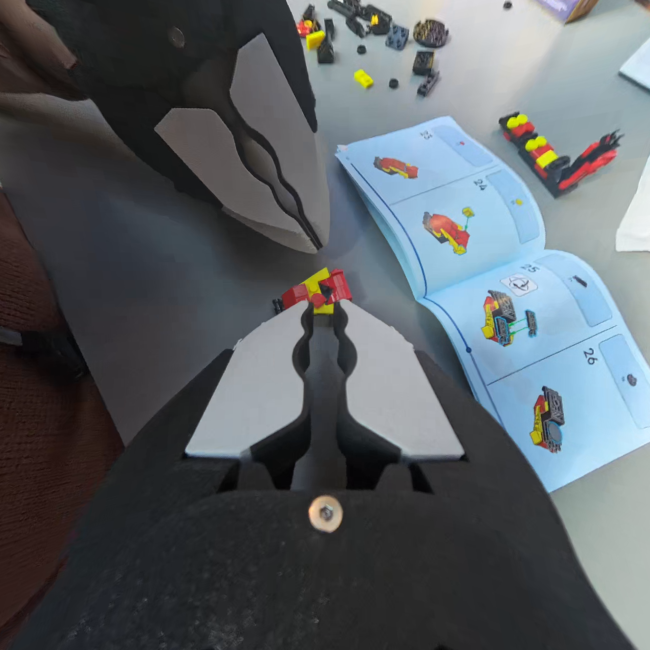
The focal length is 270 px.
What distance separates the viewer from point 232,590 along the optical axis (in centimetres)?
4.1

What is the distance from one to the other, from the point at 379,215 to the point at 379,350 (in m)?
0.13

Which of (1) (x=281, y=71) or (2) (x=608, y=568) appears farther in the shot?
(2) (x=608, y=568)

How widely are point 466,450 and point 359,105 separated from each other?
0.27m

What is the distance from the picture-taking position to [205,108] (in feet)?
0.42

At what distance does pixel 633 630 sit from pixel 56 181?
0.44 meters

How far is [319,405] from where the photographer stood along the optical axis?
0.16 meters

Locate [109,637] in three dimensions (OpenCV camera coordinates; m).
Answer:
(-0.029, 0.042, 0.037)

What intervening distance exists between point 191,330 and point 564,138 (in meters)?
0.32

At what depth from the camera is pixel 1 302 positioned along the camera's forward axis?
13.6 centimetres

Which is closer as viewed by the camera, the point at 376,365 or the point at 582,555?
the point at 376,365

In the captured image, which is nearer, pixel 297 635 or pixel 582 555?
pixel 297 635

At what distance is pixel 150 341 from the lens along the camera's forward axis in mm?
171

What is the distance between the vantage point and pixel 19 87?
0.18 meters

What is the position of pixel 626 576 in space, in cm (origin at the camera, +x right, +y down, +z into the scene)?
(15.7, 13.1, 14.2)

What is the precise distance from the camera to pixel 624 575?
0.14 m

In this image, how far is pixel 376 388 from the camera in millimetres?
80

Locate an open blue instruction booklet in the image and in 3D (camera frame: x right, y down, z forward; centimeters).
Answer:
(492,281), at (10.8, -2.8, 17.6)
